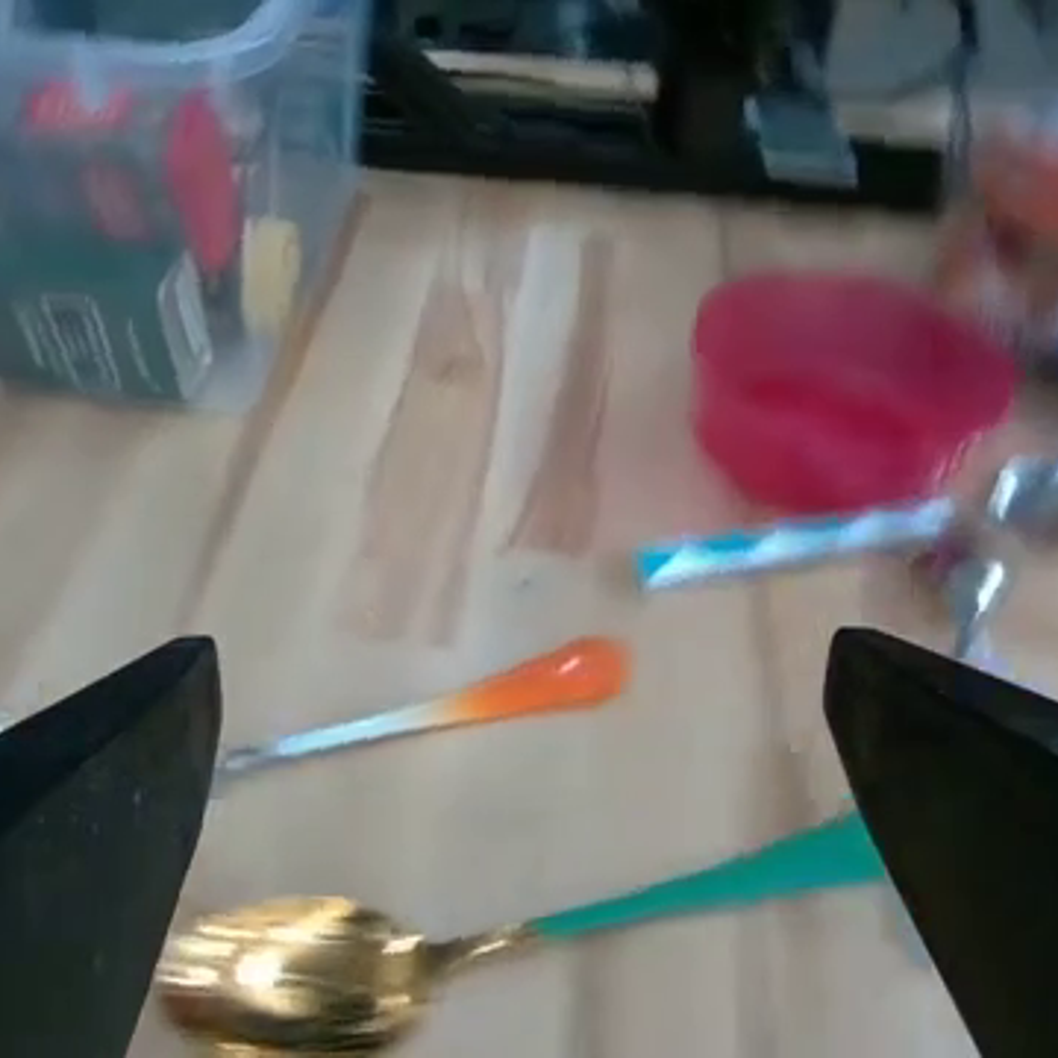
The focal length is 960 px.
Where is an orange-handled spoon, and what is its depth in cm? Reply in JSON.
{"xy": [574, 677], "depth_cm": 30.2}
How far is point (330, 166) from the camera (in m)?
0.447
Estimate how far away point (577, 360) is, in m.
0.425
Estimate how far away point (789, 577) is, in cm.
33.7
